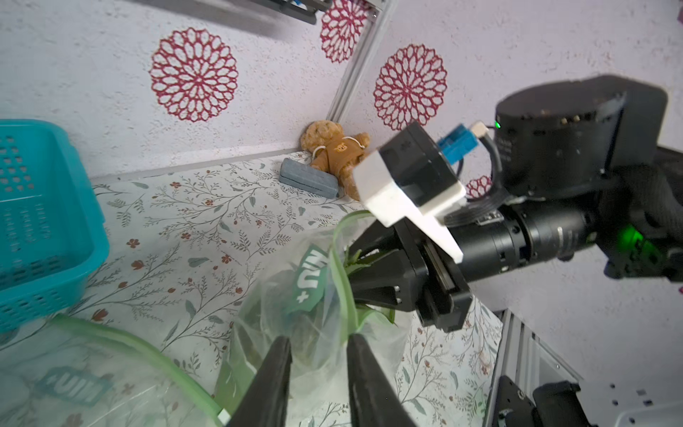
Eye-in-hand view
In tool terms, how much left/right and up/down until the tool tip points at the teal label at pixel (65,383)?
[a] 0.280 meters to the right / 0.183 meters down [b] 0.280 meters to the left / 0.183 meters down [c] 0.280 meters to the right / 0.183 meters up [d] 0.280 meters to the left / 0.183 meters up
b
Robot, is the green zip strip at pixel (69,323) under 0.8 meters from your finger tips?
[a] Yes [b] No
a
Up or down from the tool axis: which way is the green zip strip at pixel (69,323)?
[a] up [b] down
b
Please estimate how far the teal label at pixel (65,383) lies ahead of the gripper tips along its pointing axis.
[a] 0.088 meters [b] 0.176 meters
a
